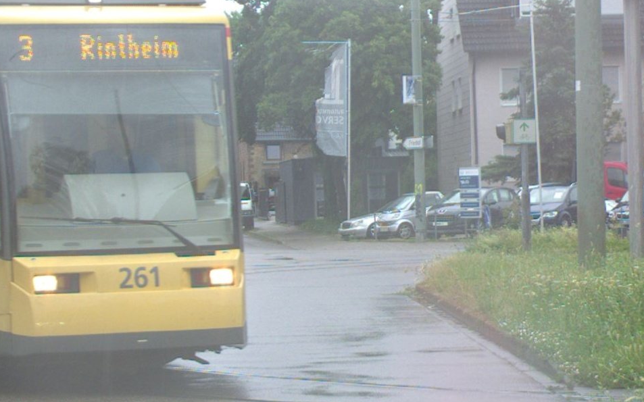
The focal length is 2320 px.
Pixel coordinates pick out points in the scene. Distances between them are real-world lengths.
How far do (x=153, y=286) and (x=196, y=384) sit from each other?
1.25 m

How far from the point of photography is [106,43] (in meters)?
18.0

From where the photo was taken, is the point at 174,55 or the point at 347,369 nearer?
the point at 174,55

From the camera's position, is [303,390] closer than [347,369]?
Yes

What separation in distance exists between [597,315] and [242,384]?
3.13 m

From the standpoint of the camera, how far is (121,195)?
17737 millimetres

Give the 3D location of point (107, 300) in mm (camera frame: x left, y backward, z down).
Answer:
(1592, -17195, 732)

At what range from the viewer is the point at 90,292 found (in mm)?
17297

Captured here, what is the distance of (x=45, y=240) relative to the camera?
17.5 m

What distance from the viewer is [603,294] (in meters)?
21.2

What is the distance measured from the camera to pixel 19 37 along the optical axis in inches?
705

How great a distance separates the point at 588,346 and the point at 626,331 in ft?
1.06

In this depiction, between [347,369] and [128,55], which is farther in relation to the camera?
[347,369]

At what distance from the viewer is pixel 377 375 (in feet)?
61.1

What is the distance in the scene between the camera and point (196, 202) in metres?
17.9

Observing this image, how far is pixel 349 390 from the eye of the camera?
17.3 metres

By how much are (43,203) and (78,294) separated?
1.93 meters

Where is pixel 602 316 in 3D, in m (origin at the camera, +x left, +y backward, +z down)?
(-2.33, -19.25, 0.96)

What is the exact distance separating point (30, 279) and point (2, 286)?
1.24 ft

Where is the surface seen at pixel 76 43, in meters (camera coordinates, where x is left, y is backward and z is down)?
(1.91, -17.98, -1.21)

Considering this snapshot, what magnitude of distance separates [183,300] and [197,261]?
0.32 m
